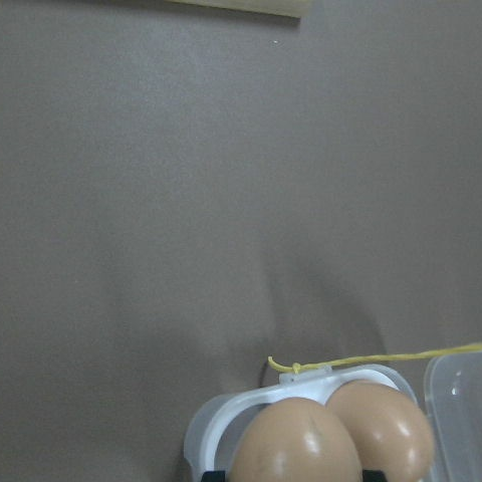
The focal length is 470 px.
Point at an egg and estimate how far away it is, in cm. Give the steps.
Location: (294, 442)
Edges: (241, 439), (351, 439)
Span in pixels = 351 - 241 = 110 px
Actual span ≈ 3.6 cm
Distance from the camera = focal length · actual span / span in pixels = 470 · 3.6 / 110 = 15.4 cm
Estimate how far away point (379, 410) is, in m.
0.184
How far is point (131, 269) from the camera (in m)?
0.215
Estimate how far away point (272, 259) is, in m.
0.244
